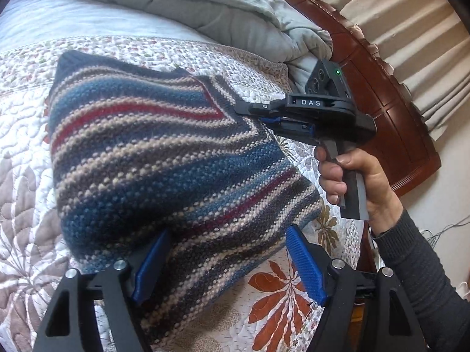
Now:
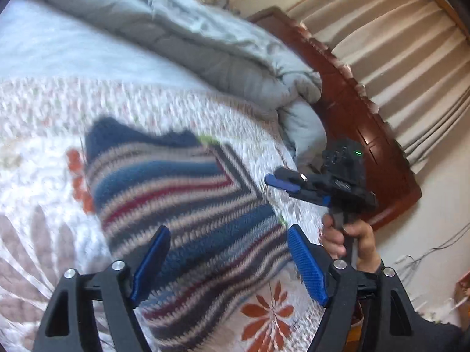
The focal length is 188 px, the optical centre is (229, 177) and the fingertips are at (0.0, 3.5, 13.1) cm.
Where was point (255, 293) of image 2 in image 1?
[268, 258]
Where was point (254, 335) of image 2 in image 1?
[266, 316]
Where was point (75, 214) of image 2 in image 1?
[42, 157]
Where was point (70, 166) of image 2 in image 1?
[46, 111]
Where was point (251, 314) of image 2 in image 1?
[262, 287]
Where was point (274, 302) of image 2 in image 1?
[292, 272]
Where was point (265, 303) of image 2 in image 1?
[281, 273]
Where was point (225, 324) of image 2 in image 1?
[226, 299]
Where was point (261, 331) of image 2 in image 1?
[276, 310]
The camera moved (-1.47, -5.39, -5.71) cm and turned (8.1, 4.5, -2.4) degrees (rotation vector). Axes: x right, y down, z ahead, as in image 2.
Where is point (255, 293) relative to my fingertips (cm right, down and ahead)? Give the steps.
Same point in image 1: (268, 258)
Lens distortion: too large to triangulate
Depth by eye ≈ 26.6 cm
Right of the camera ≈ 4.4 cm
Down from the camera ≈ 19.2 cm
Offset = (right, down, depth) - fingertips = (4.4, 19.2, 26.6) - (0.0, 3.5, 13.1) = (4.4, 15.7, 13.5) cm
Is that point where the fingertips would close? no
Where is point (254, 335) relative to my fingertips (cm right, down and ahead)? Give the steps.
Same point in image 1: (266, 316)
Lens distortion: too large to triangulate
Depth by eye ≈ 21.4 cm
Right of the camera ≈ 4.0 cm
Down from the camera ≈ 24.9 cm
Offset = (right, down, depth) - fingertips = (4.0, 24.9, 21.4) - (0.0, 3.5, 13.1) = (4.0, 21.4, 8.3) cm
Is that point where the fingertips would close? no
